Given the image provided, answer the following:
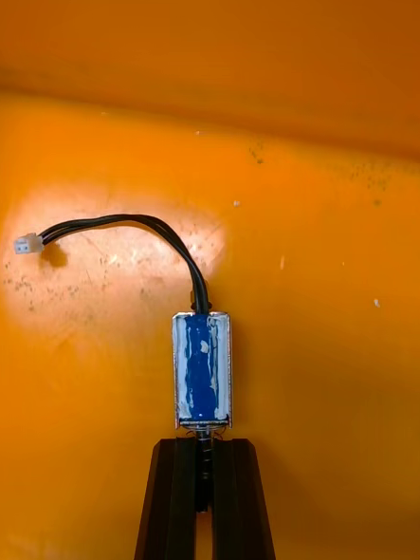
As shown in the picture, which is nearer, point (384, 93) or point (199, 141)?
point (384, 93)

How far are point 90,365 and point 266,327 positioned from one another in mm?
54

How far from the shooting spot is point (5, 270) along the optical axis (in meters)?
0.117

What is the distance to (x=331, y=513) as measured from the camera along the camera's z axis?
4.09 inches

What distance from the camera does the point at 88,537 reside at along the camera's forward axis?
0.346 ft

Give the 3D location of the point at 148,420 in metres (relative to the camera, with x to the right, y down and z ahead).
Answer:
(-0.018, 0.041, 0.109)

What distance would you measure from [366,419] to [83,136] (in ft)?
0.406

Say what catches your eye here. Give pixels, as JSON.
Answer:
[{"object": "black cable", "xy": [155, 222]}]

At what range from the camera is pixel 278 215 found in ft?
0.379

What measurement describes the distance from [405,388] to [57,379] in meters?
0.102

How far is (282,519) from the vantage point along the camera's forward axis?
104mm

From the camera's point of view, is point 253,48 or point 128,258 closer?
point 253,48

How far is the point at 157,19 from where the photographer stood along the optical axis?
0.280ft

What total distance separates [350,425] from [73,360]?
0.083 meters

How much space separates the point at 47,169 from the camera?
0.396 ft

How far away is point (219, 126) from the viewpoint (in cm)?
12.0

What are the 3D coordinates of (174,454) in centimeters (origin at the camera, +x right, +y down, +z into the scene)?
(-0.9, 4.4, 9.4)
